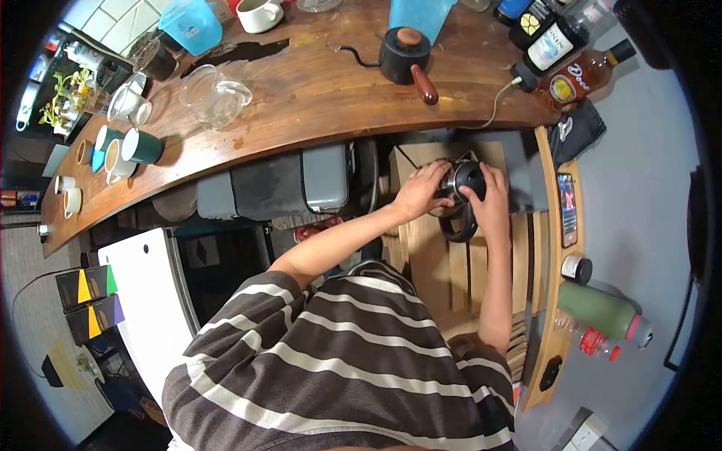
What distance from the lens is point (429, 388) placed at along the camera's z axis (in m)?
0.202

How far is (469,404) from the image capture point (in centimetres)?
18.3

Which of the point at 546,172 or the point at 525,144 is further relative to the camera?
the point at 525,144

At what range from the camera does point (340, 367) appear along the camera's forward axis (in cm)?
20.9

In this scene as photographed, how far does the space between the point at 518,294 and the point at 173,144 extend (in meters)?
0.955

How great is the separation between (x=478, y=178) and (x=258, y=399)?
0.487 m

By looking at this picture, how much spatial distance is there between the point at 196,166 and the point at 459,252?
2.337 feet

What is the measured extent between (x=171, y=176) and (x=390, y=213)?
0.449 m

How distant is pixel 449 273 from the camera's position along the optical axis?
667 millimetres

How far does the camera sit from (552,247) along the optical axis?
36.4 cm

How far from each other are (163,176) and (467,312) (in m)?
0.944

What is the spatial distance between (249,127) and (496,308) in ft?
1.785

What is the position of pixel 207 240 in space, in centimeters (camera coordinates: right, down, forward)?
(-77.7, 8.4, 106.1)

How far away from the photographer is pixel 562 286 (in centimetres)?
35.0

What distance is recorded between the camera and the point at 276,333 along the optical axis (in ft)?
0.805

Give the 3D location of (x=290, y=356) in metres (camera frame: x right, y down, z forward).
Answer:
(-0.065, 0.136, 0.206)

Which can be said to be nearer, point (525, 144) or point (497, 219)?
point (497, 219)

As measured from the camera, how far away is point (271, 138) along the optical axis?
34.5 cm

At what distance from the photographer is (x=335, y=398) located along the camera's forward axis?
172 millimetres

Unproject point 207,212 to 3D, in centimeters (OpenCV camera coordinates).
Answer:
(-47.1, -3.9, 64.0)
